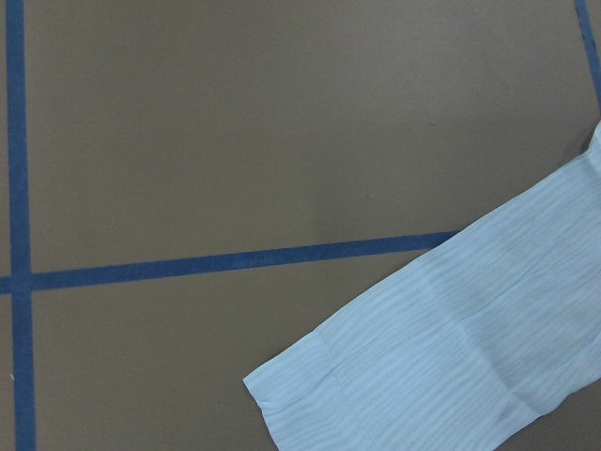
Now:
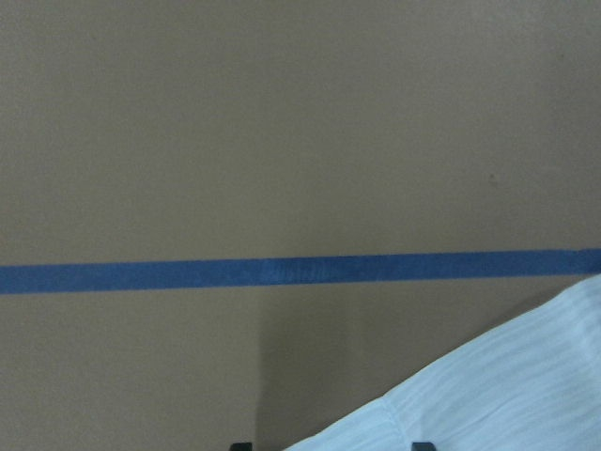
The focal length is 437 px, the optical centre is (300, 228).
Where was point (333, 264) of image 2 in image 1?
[277, 253]
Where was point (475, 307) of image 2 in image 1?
[364, 273]
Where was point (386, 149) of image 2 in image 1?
[303, 183]
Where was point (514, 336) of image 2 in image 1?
[387, 288]
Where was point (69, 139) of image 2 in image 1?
[107, 188]
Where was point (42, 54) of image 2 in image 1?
[86, 137]
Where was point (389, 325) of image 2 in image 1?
[313, 288]
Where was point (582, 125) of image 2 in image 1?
[418, 161]
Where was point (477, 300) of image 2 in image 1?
[364, 269]
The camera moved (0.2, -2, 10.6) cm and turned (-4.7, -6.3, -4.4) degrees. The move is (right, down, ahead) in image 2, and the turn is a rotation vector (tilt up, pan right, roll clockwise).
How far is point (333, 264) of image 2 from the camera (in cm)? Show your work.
In image 1: (277, 253)
Lens distortion: small
With the camera's turn undone = (277, 253) rotated by (4.7, 6.3, 4.4) degrees = (325, 217)
Shift in y = 217 - 264 = -47 px
Pixels from centre = 217 - 228 = -11 px
Depth = (focal length * move down - pixels from centre * move ahead) / shift = (437 * (-2) - (-11) * 10.6) / (-47) = (-874 - (-116.6)) / (-47) = -757.4 / (-47) = 16.1 cm
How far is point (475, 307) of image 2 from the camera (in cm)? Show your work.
In image 1: (364, 273)
Lens distortion: small
With the camera's turn undone = (364, 273) rotated by (4.7, 6.3, 4.4) degrees = (411, 244)
Shift in x = 411 - 475 = -64 px
Pixels from centre = 411 - 300 = 111 px
Depth = (focal length * move right - pixels from centre * move ahead) / shift = (437 * 0.2 - 111 * 10.6) / (-64) = (87.4 - 1176.6) / (-64) = -1089.2 / (-64) = 17.0 cm
